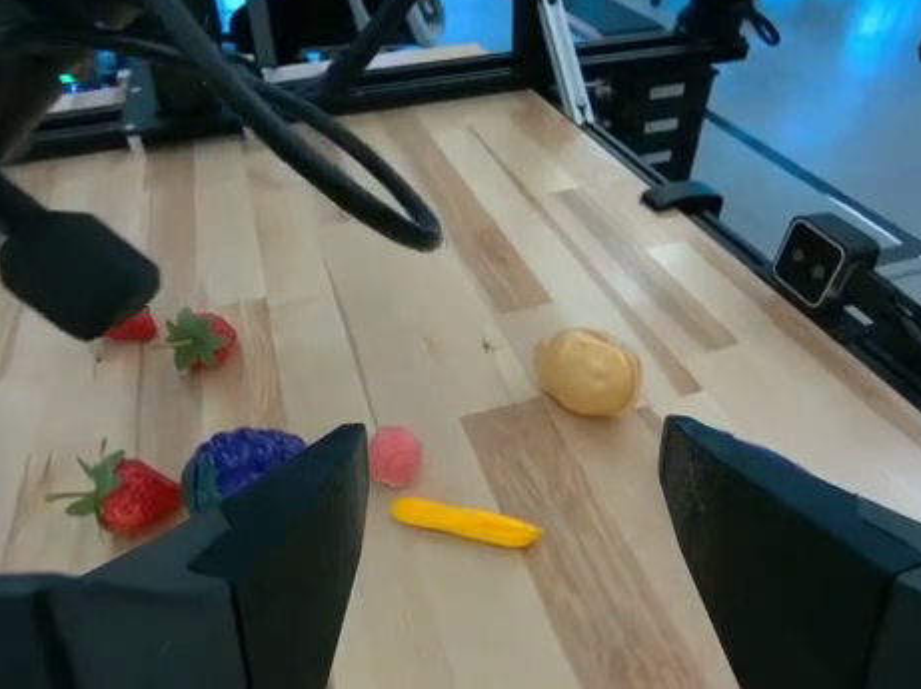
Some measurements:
Relative to the gripper, the pink ball located at 394,442 is on the left.
Counting only the direction the gripper points, the pink ball located at 394,442 is ahead of the jaw tips by 17.4 cm.
